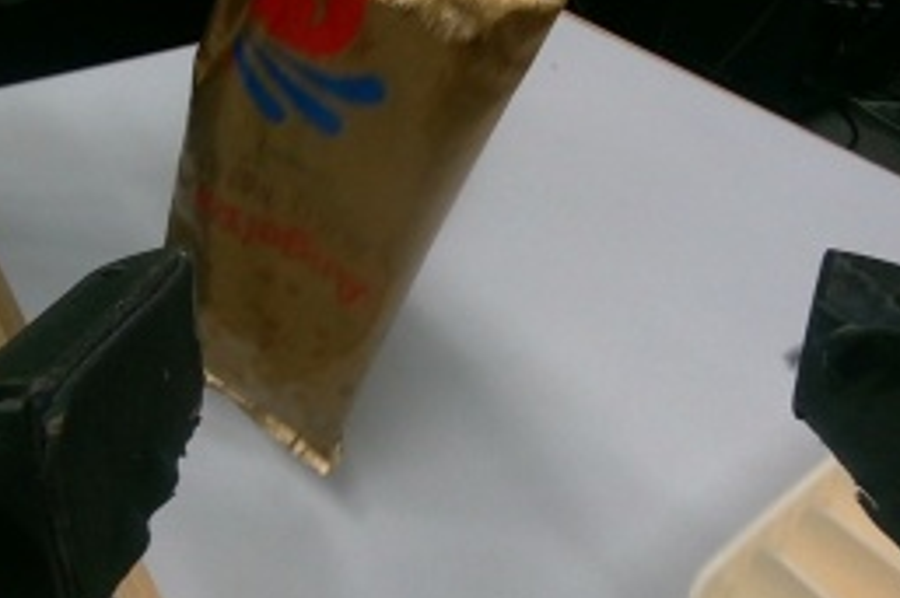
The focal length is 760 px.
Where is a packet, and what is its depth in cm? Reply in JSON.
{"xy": [369, 43], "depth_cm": 18.2}
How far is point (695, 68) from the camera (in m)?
1.704
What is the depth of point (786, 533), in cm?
24.3
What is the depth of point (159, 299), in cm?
8.0
